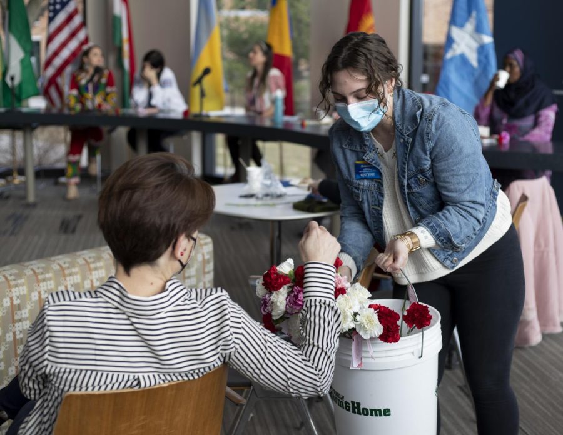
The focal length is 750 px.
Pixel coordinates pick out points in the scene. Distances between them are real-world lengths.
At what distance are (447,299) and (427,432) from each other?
38cm

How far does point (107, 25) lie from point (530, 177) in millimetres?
6678

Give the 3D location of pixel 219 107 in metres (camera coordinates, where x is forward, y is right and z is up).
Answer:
(8.05, -0.66, 1.18)

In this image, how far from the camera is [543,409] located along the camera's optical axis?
292cm

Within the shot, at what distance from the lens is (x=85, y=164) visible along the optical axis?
940 centimetres

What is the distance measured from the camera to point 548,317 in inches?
147

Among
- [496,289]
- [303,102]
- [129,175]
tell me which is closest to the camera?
[129,175]

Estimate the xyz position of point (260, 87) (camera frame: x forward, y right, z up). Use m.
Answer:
(6.98, -0.19, 1.21)

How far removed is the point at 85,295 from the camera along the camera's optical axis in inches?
54.1

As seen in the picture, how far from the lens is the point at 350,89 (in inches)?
73.2

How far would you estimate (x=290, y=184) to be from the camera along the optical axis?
12.8 feet

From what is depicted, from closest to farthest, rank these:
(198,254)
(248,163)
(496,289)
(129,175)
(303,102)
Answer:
1. (129,175)
2. (496,289)
3. (198,254)
4. (248,163)
5. (303,102)

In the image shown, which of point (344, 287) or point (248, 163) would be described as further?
point (248, 163)

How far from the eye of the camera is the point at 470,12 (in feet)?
19.6

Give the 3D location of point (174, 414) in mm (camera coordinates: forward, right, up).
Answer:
(1376, -195, -361)

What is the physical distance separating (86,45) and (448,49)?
4.29m

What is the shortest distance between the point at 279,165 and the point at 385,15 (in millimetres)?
1971

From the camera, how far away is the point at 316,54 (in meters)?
7.64

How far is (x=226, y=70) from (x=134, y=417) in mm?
7724

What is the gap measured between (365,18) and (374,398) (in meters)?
5.57

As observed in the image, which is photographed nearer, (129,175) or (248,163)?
(129,175)

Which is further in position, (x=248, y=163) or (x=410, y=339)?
(x=248, y=163)

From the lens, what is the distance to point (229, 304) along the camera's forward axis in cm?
140
